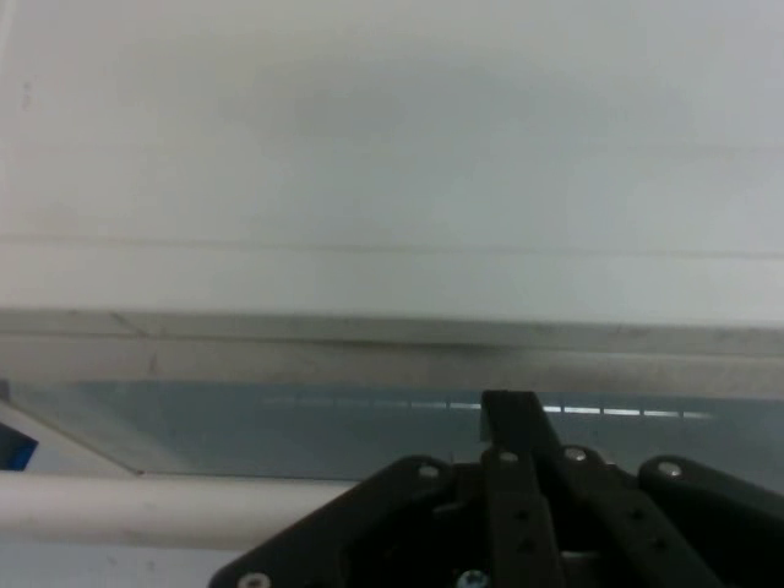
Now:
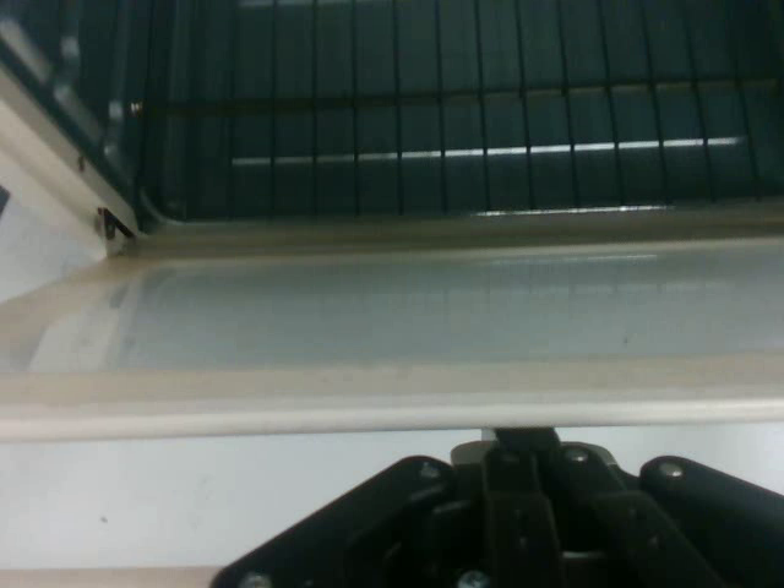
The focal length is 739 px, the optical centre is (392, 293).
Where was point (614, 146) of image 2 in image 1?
[601, 412]
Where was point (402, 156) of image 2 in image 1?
[411, 404]
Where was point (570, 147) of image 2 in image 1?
[561, 409]
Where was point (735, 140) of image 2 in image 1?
[711, 416]
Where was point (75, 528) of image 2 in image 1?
out of view
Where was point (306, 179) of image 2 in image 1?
[324, 419]
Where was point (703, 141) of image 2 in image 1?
[682, 415]
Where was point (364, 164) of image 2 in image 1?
[377, 409]
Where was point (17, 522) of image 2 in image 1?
out of view
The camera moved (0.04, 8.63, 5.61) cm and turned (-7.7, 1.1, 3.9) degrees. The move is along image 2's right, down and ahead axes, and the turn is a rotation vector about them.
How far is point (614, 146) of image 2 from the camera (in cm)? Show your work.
Match in image 1: (601, 412)
Lens distortion: small
With the camera's turn undone = (601, 412) rotated by (7.7, -1.1, -3.9) degrees = (588, 298)
Disparity in y = 298 − 146 = 152 px
Pixels from centre = 298 − 293 = 5 px
Depth = (focal length × move down − pixels from centre × move ahead) / disparity = (739 × 8.63 − 5 × 5.61) / 152 = (6377.57 − 28.05) / 152 = 6349.52 / 152 = 41.8 cm
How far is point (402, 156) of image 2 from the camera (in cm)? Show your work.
Match in image 1: (411, 404)
Lens distortion: small
With the camera's turn undone = (411, 404) rotated by (7.7, -1.1, -3.9) degrees = (401, 303)
Disparity in y = 303 − 156 = 147 px
Pixels from centre = 303 − 293 = 10 px
Depth = (focal length × move down − pixels from centre × move ahead) / disparity = (739 × 8.63 − 10 × 5.61) / 147 = (6377.57 − 56.1) / 147 = 6321.47 / 147 = 43.0 cm
